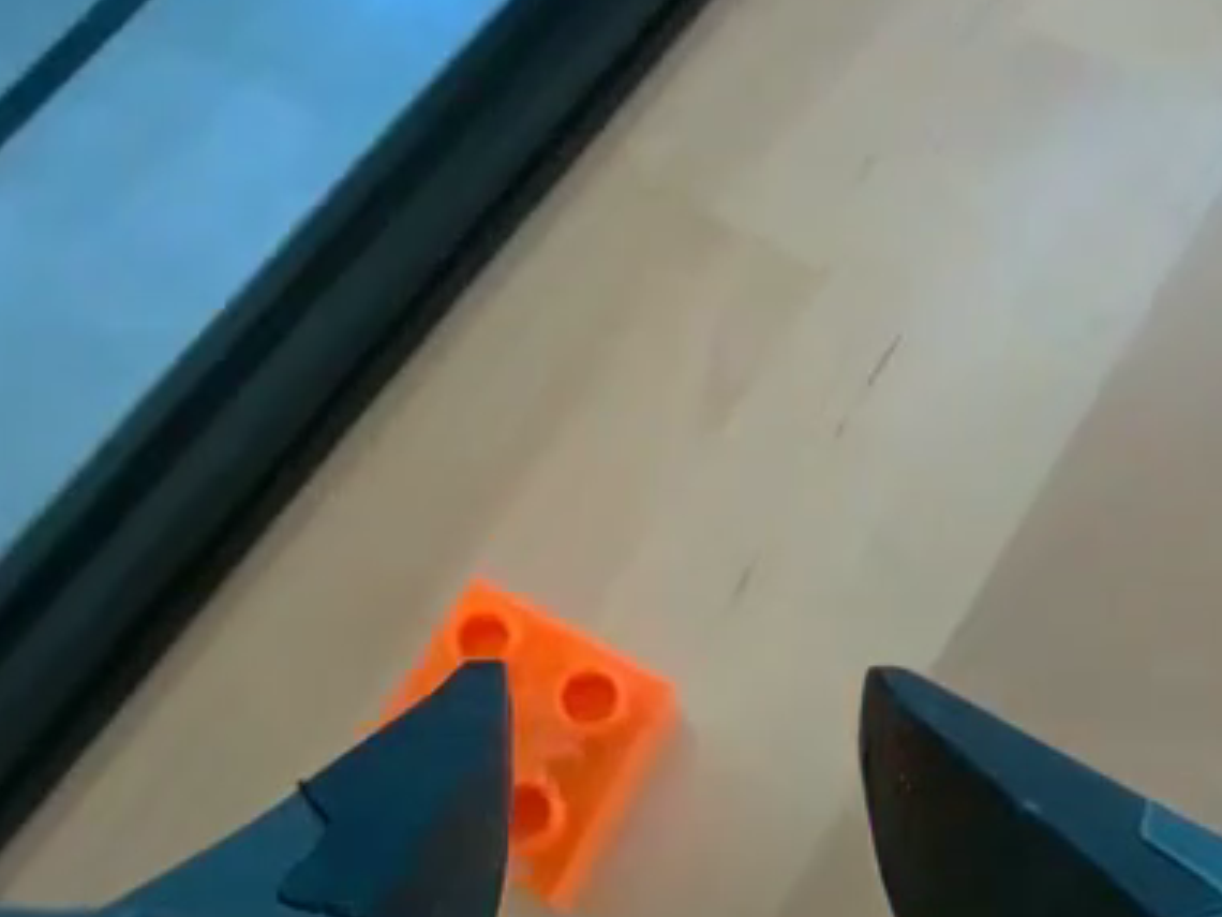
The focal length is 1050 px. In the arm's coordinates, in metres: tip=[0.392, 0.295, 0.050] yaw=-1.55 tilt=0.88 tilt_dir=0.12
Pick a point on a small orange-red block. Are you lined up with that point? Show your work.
Small orange-red block: pixel (561, 722)
Spot straight below the gripper: (701, 821)
Offset right in the picture ≈ -0.017 m
Offset up in the picture ≈ 0.008 m
Picture right, in the arm's axes = (cos(yaw), sin(yaw)) = (cos(-1.55), sin(-1.55)) = (0.021, -1.000)
Picture up, in the arm's axes = (-sin(yaw), cos(yaw)) = (1.000, 0.021)
Move = offset right × picture right + offset up × picture up = -0.017 × (0.021, -1.000) + 0.008 × (1.000, 0.021) = (0.008, 0.017) m
Target = tip + move = (0.392, 0.295) + (0.008, 0.017) = (0.400, 0.312) m
Distance to move = √(0.008² + 0.017²) = 0.019 m
Lined up (within 0.02 m)? 0.019 < 0.02, so yes
